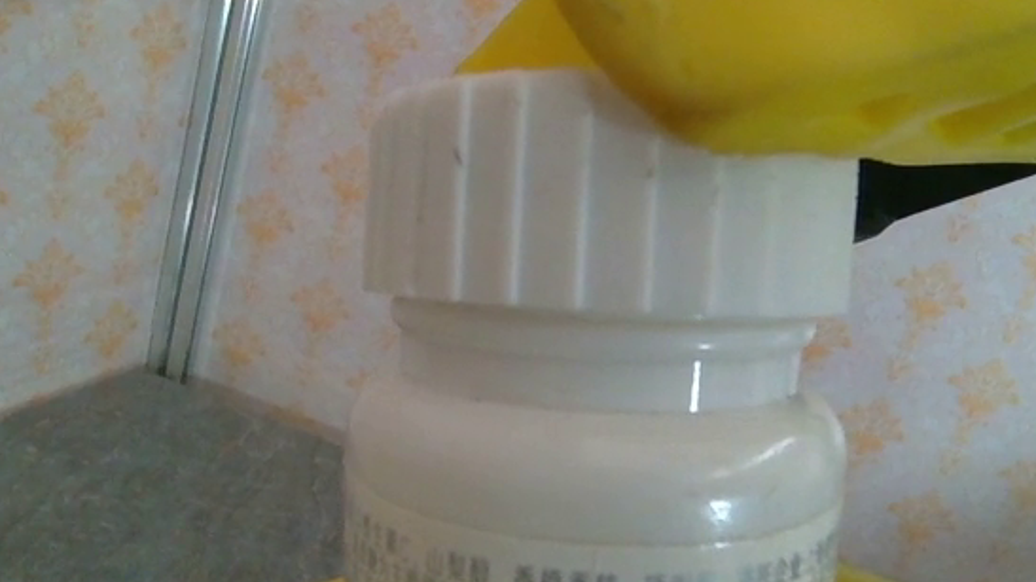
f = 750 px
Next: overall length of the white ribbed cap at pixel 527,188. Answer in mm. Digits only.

40

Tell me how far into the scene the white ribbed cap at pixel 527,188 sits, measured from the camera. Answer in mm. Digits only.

52

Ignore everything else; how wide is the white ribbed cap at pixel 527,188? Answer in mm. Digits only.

15

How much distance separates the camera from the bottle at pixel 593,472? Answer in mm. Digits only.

52

